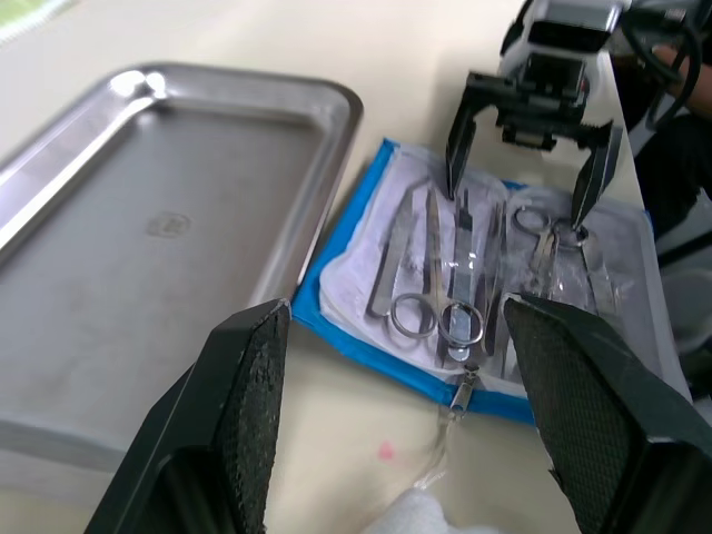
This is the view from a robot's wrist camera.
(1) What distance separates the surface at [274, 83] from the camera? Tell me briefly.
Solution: 35.1 cm from the camera.
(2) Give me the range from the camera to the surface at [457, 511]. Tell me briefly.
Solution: Depth: 17.7 cm.
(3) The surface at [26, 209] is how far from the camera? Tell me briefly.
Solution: It's about 27.9 cm away.
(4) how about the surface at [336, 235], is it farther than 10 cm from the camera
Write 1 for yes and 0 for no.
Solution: 1
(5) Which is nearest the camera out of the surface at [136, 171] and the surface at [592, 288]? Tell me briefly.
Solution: The closer one is the surface at [592, 288].
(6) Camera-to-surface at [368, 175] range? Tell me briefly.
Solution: The camera is 27.4 cm from the surface at [368, 175].
